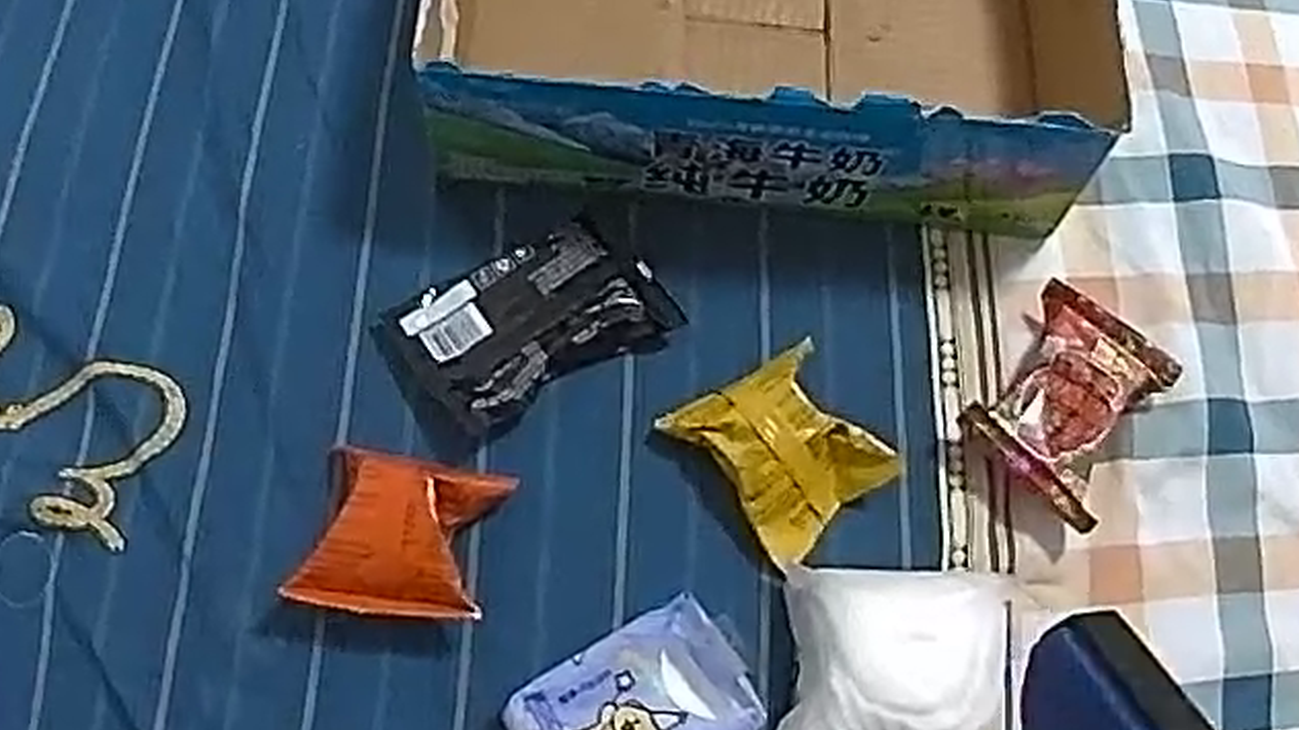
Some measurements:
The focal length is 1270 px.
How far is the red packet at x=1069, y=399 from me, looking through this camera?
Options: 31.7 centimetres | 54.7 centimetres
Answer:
54.7 centimetres
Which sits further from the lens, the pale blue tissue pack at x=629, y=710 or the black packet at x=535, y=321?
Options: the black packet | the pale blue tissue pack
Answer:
the black packet
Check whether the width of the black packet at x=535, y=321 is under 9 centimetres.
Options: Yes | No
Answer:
Yes
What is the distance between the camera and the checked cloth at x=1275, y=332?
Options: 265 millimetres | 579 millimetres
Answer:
579 millimetres
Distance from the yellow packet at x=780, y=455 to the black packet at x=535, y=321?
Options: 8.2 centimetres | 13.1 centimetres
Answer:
13.1 centimetres
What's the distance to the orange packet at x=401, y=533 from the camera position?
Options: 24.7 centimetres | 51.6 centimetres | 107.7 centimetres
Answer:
51.6 centimetres
